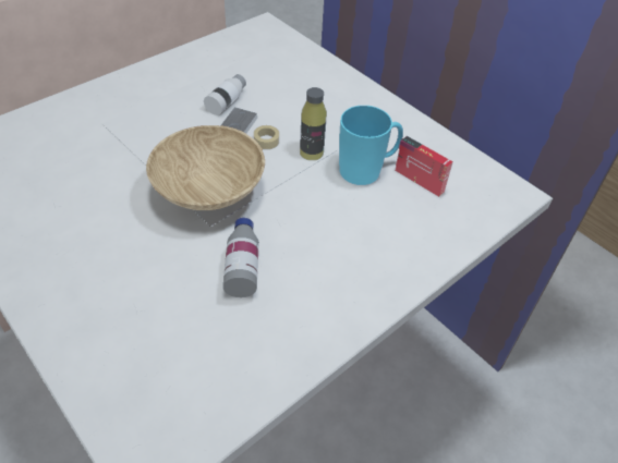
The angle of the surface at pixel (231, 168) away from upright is 49 degrees.
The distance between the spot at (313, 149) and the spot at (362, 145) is 12.1 cm.
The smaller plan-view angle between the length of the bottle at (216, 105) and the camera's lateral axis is 61 degrees.
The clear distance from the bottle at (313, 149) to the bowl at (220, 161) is 8.6 cm.
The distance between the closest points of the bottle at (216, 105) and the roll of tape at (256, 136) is 8.5 cm.
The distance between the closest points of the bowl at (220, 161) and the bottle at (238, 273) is 2.5 cm.
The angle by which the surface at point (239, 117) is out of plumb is 89 degrees.
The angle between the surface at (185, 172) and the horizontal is 41 degrees.
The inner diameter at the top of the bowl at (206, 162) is 18.2 cm.
